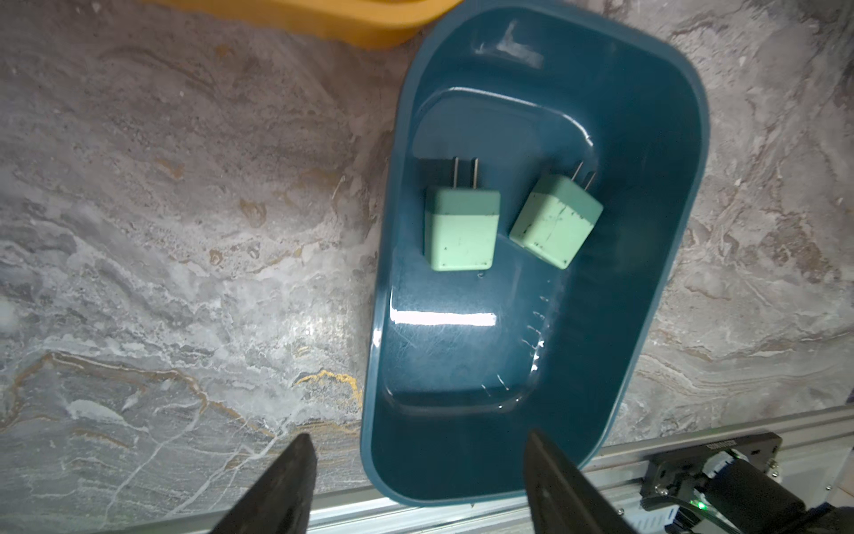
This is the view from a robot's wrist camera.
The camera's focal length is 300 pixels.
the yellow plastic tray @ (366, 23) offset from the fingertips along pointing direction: 0.069 m.
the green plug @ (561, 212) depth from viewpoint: 0.183 m.
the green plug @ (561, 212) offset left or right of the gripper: Right: 0.086 m.
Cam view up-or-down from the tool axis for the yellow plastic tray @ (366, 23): Up.
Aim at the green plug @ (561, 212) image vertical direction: Up.
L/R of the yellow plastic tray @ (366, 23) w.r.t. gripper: Left.
